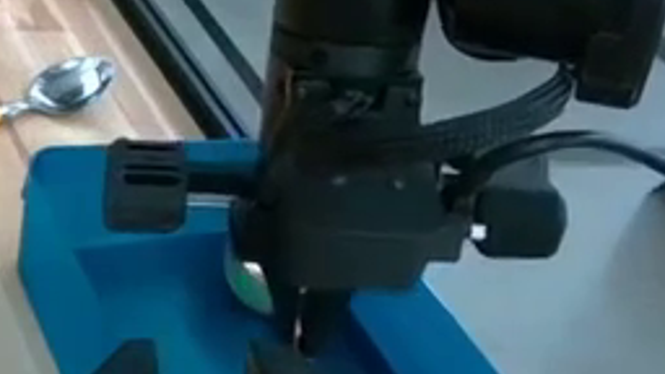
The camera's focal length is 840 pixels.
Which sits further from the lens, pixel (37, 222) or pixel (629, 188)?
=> I'd go with pixel (629, 188).
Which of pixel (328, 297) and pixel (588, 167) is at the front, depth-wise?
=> Pretty sure it's pixel (328, 297).
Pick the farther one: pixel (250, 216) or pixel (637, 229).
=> Pixel (637, 229) is farther.
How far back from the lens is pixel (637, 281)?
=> 8.3 feet from the camera.
